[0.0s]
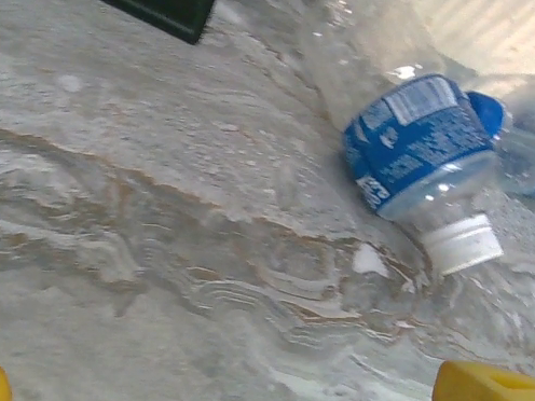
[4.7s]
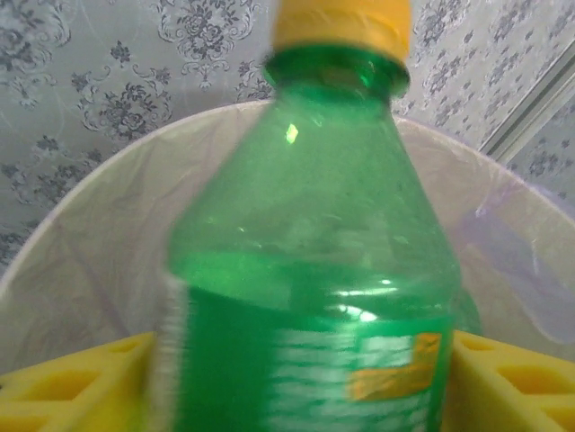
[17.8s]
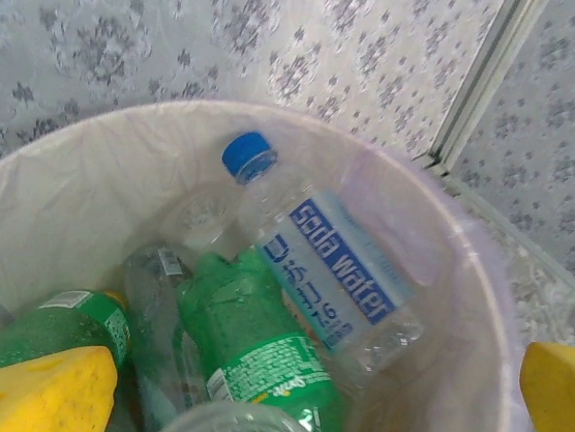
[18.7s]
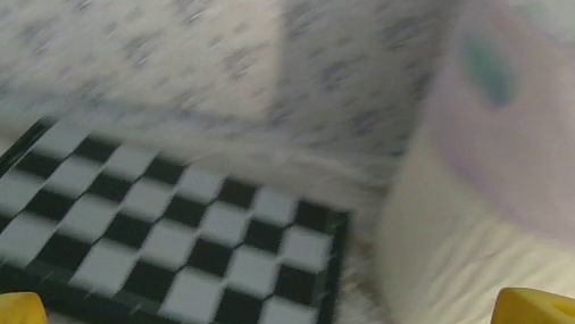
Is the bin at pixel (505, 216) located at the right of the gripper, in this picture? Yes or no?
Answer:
yes
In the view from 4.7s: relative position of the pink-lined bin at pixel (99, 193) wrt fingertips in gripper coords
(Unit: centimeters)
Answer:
left by 7.9 cm, up by 1.9 cm, forward by 6.1 cm
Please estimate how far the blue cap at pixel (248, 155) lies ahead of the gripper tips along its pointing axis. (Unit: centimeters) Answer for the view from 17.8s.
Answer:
17.5 cm
